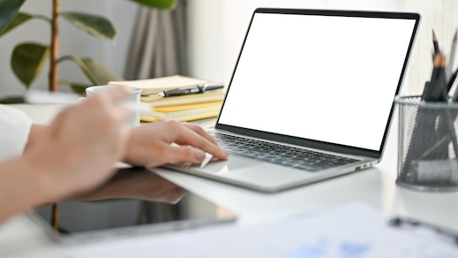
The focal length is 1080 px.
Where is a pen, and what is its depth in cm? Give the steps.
Position in the image: (70, 99)
Edge pixels: (25, 94), (149, 107)
Apparent size = sqrt((149 - 25)**2 + (107 - 94)**2) = 125 px
Real size ~ 15.4 cm
Depth = focal length * real size / apparent size = 1080 * 15.4 / 125 = 133.1 cm
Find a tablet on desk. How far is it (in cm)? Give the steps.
Position in the image: (130, 208)
Edge pixels: (33, 216), (232, 212)
Apparent size = sqrt((232 - 33)**2 + (216 - 212)**2) = 199 px
Real size ~ 22.8 cm
Depth = focal length * real size / apparent size = 1080 * 22.8 / 199 = 123.7 cm
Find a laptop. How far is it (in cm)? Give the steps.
Position in the image: (310, 96)
Edge pixels: (214, 179), (416, 13)
Apparent size = sqrt((416 - 214)**2 + (179 - 13)**2) = 261 px
Real size ~ 37.3 cm
Depth = focal length * real size / apparent size = 1080 * 37.3 / 261 = 154.3 cm
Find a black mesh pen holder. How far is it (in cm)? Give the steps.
Position in the image: (431, 144)
Edge pixels: (429, 102), (435, 191)
Apparent size = sqrt((435 - 429)**2 + (191 - 102)**2) = 89 px
Real size ~ 11.1 cm
Depth = focal length * real size / apparent size = 1080 * 11.1 / 89 = 134.7 cm
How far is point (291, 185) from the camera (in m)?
1.34
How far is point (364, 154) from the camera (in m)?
1.46
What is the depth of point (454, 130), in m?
1.34
